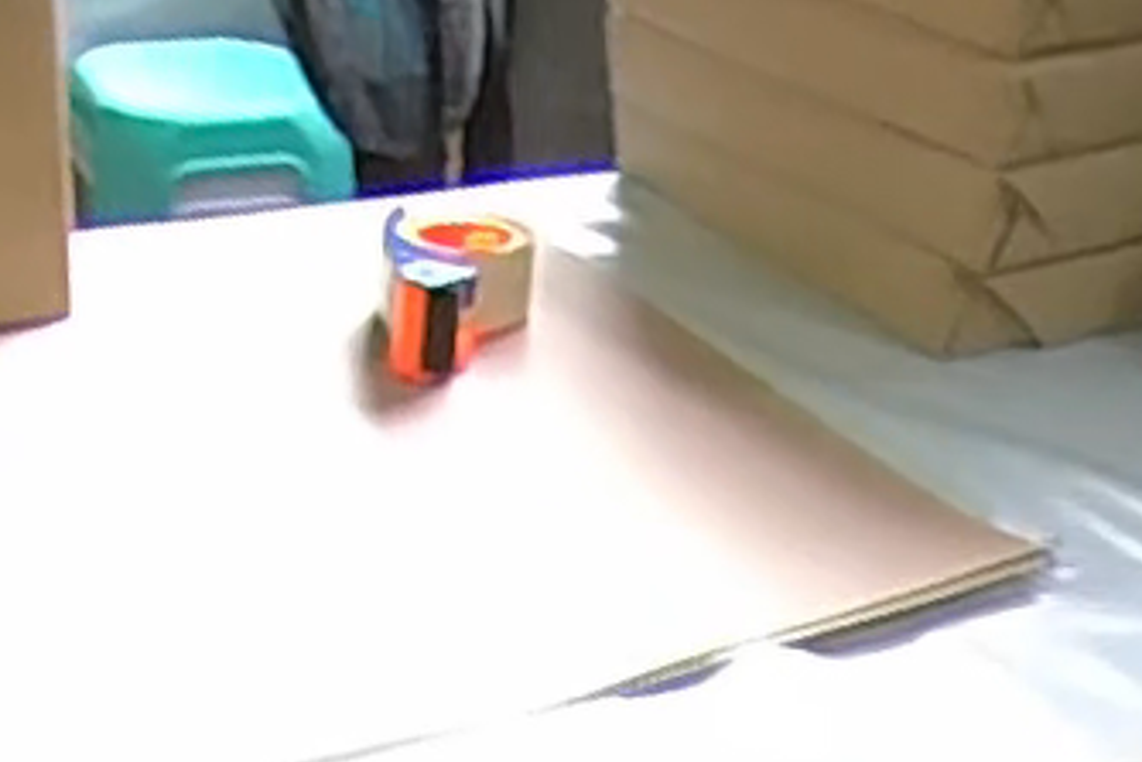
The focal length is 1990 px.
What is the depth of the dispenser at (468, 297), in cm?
115.7
